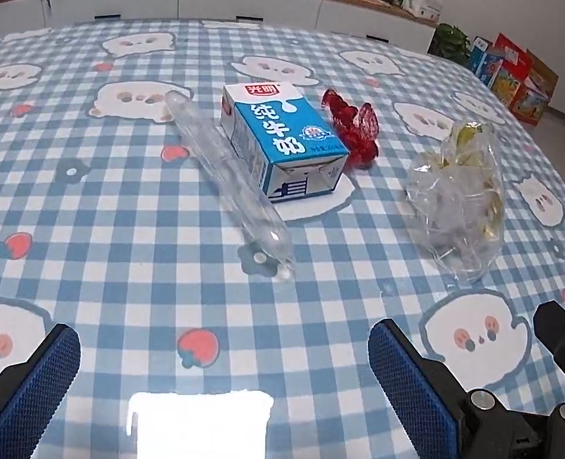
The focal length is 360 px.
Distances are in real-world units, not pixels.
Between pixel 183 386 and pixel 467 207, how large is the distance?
0.731 ft

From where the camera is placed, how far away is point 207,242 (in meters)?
0.234

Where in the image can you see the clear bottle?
(229, 173)

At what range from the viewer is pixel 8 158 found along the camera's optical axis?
24.3 centimetres

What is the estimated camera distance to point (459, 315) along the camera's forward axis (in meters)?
0.240

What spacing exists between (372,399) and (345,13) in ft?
4.950

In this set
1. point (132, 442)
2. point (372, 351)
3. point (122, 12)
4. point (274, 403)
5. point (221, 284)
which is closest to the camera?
point (372, 351)

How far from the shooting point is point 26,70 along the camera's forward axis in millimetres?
339

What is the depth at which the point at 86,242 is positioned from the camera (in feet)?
0.696

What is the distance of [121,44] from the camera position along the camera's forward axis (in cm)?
40.7

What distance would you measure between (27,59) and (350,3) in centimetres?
131.6

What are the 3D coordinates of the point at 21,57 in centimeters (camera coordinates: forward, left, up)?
(36.0, 35.0, 24.4)

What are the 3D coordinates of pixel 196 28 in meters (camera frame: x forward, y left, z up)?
(0.471, 0.119, 0.303)

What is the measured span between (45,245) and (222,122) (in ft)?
0.612

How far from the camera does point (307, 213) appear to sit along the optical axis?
0.270 meters

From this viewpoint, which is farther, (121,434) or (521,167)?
(521,167)

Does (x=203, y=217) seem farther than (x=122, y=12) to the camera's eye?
No

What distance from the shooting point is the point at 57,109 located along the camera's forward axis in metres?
0.296
